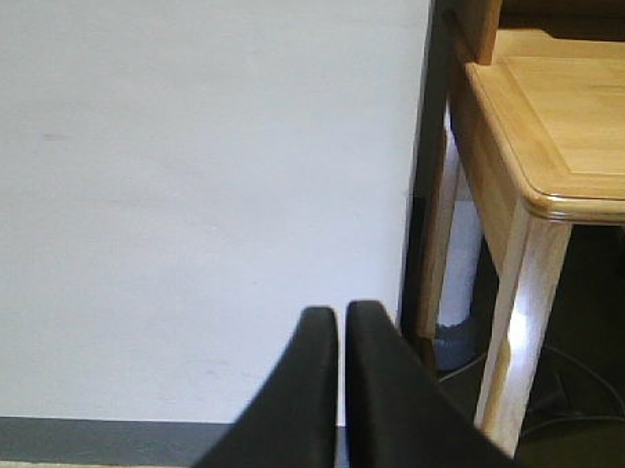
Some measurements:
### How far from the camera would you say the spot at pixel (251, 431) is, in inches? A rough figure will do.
about 3 inches

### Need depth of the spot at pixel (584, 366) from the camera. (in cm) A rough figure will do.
about 143 centimetres

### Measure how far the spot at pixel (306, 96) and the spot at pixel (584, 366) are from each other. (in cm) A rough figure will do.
about 94 centimetres

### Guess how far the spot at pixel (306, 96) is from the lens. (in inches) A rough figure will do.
about 32 inches

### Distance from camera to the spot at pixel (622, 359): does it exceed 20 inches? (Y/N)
Y

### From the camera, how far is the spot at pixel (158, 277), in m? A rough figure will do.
about 0.98 metres

